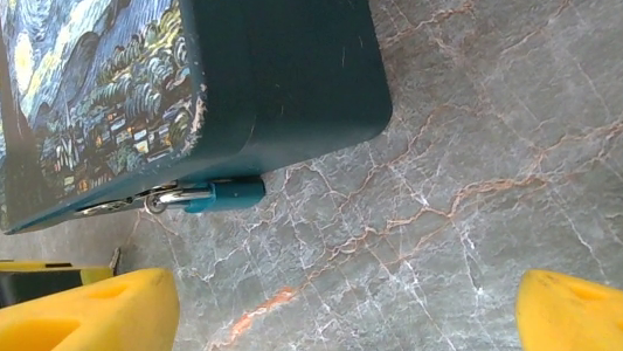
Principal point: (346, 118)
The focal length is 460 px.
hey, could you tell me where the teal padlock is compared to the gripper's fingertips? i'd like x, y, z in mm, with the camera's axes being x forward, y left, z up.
[88, 48, 6]
